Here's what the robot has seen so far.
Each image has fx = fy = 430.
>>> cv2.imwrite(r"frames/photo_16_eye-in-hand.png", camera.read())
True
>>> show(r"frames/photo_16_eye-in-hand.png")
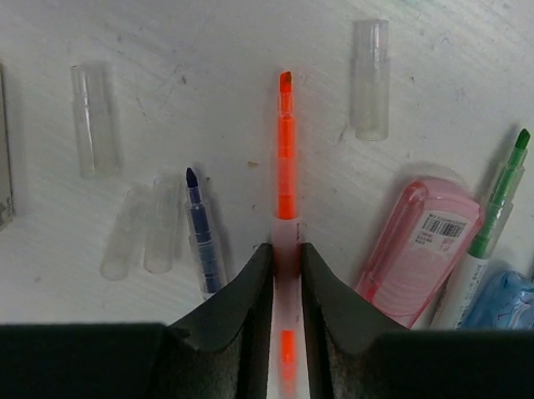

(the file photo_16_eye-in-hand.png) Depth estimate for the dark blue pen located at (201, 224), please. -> 143 mm
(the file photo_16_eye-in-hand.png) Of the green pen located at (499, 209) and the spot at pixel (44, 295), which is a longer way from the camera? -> the spot at pixel (44, 295)
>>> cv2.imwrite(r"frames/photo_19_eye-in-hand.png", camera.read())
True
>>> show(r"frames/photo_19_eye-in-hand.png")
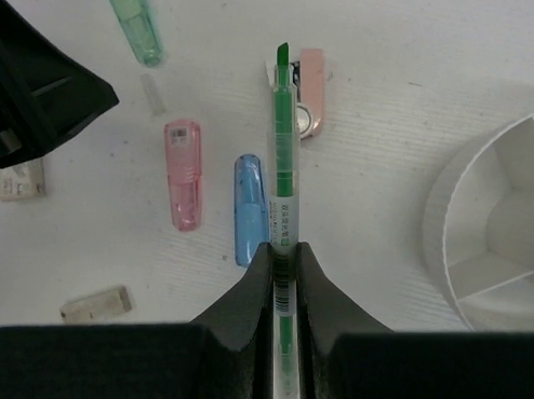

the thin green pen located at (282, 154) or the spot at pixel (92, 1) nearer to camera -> the thin green pen located at (282, 154)
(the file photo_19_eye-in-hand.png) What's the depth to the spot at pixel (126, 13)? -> 332 mm
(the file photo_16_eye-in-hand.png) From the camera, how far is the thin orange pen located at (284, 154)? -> 131 mm
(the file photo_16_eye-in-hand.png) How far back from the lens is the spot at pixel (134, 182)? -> 140 mm
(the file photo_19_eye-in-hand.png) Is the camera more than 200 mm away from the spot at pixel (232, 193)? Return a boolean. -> true
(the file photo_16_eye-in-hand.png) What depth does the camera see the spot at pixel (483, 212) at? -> 137 mm
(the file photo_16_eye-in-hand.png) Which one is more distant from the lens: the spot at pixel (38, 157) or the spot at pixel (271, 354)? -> the spot at pixel (271, 354)
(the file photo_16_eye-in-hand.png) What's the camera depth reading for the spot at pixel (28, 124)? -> 132 mm
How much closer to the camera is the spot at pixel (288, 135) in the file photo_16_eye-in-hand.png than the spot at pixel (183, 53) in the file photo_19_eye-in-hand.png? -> 209 mm
